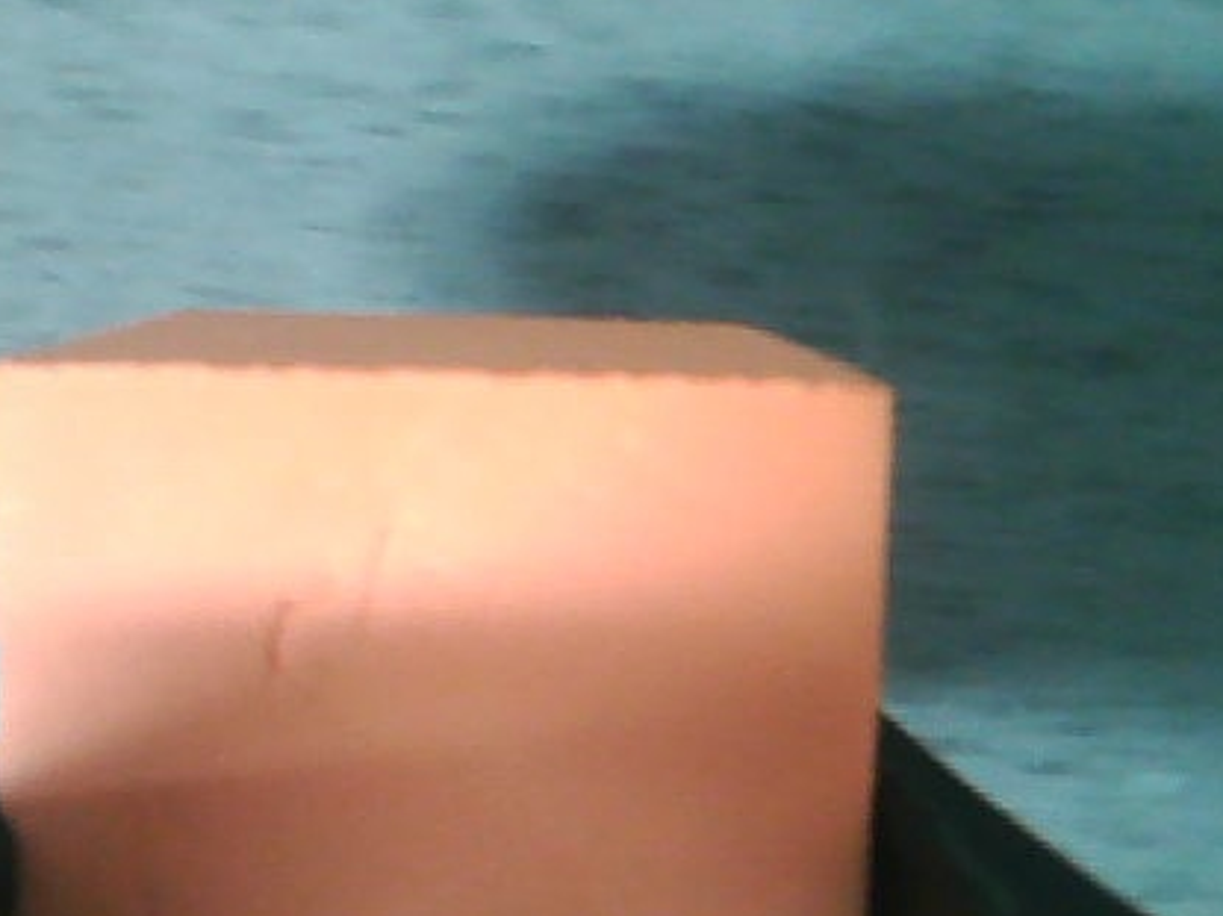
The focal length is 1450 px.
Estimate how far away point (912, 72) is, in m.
0.176
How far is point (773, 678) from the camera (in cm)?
9.6
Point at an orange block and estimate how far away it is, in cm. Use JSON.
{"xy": [440, 646], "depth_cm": 9.6}
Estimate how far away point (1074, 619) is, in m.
0.176
